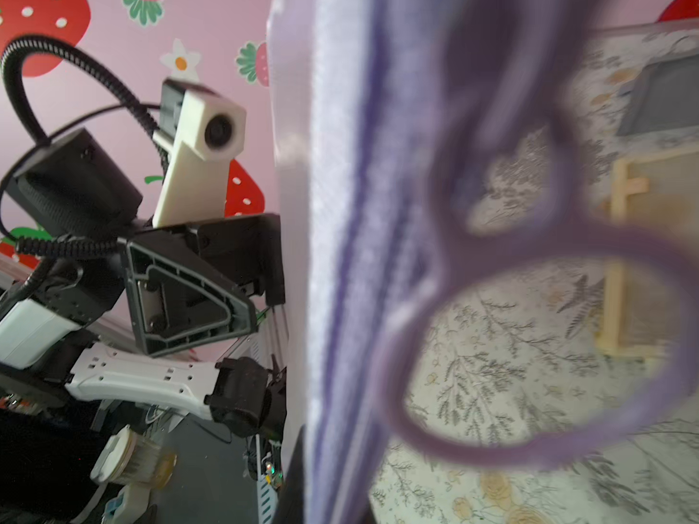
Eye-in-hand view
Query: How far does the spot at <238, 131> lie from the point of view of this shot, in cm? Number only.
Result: 19.2
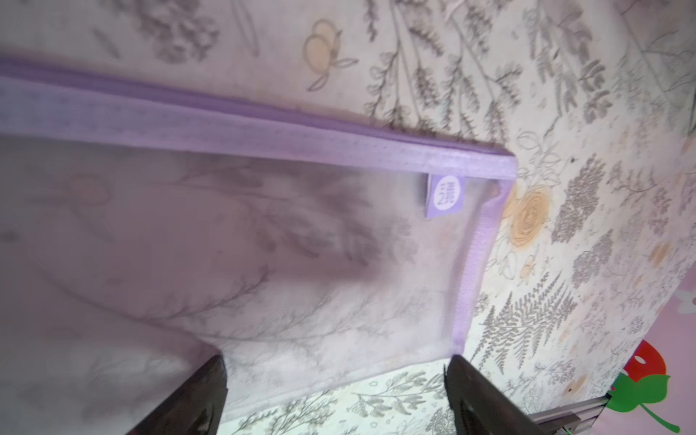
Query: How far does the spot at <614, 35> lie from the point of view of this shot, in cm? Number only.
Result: 13.2
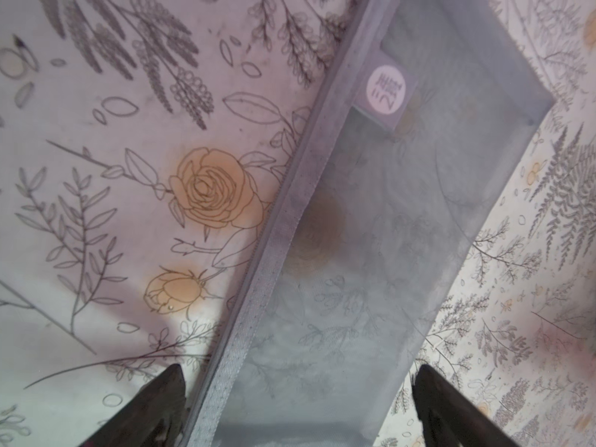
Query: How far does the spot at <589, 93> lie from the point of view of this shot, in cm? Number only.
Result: 16.0
